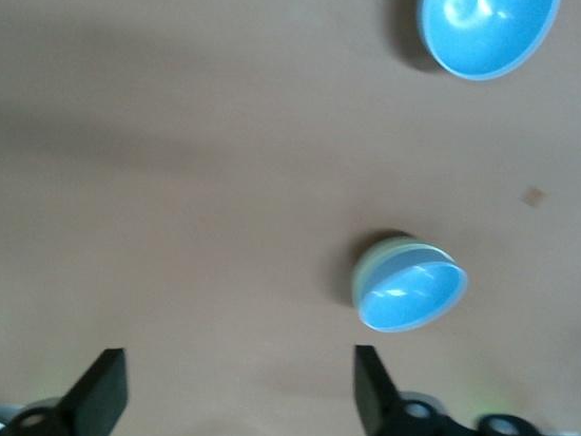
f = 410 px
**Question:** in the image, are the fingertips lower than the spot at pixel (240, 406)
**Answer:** no

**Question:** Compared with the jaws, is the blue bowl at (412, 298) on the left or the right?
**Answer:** right

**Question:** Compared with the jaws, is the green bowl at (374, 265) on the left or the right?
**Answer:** right

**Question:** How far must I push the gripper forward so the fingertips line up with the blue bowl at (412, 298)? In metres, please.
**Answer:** 0.369

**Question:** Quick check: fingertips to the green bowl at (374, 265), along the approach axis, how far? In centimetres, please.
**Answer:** 32.8

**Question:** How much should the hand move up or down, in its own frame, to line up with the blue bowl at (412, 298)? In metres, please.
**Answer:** down: 0.098

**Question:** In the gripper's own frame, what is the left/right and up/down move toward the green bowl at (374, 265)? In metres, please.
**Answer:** right: 0.139, then down: 0.044

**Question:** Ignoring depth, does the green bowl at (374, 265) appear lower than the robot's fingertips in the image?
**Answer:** no

